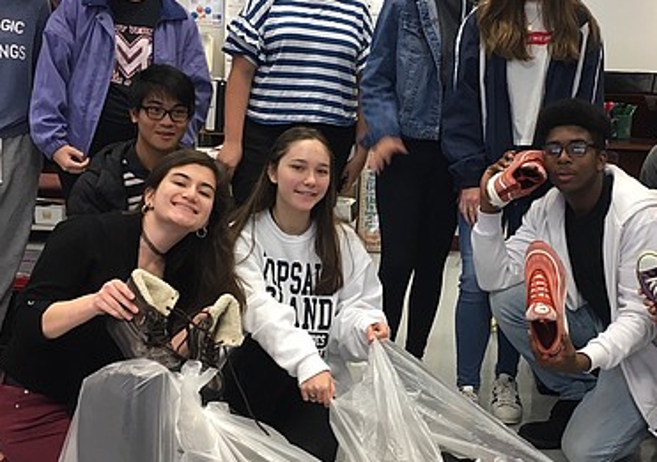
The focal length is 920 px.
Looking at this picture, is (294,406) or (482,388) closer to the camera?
(294,406)

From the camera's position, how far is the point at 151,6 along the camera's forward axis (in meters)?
2.86

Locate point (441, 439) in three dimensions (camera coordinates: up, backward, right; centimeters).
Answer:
(-46, -201, 25)

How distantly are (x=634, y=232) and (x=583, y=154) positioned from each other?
0.83 feet

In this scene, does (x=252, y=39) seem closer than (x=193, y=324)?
No

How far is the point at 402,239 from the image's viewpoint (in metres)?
2.86

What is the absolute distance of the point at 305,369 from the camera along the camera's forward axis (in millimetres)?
2077

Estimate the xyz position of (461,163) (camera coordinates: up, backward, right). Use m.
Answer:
(0.20, -2.74, 0.40)

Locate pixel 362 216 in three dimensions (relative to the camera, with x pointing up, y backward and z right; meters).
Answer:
(0.08, -5.47, 0.20)

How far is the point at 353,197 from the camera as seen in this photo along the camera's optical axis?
5190 mm

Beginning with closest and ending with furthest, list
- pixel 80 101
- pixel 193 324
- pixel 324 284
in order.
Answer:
pixel 193 324 < pixel 324 284 < pixel 80 101

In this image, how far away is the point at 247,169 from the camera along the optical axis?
9.46 feet

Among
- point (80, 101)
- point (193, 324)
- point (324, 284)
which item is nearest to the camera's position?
point (193, 324)

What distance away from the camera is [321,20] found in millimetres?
2791

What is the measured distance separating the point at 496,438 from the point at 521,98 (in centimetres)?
110

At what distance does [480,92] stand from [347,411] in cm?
117

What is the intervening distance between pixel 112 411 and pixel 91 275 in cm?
41

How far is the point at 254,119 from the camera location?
2860mm

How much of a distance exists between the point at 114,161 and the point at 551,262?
1215 mm

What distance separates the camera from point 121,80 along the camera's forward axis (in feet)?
9.26

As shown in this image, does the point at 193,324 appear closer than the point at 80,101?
Yes

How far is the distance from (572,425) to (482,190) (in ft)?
2.37

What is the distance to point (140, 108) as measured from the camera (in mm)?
2527
